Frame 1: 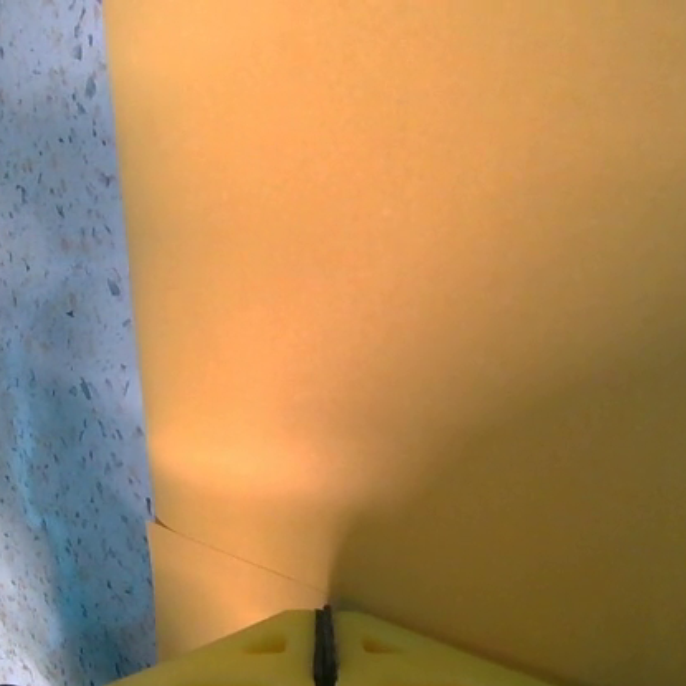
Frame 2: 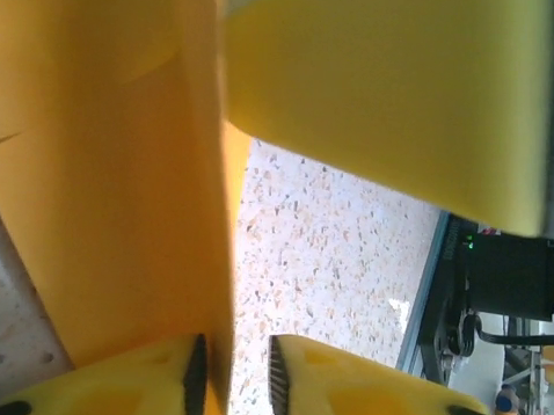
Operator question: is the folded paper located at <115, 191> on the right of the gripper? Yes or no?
no
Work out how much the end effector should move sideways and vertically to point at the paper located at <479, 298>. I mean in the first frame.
16 millimeters right and 52 millimeters up, then it's aligned.
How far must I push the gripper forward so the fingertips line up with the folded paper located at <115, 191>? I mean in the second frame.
7 millimeters in the pointing direction.
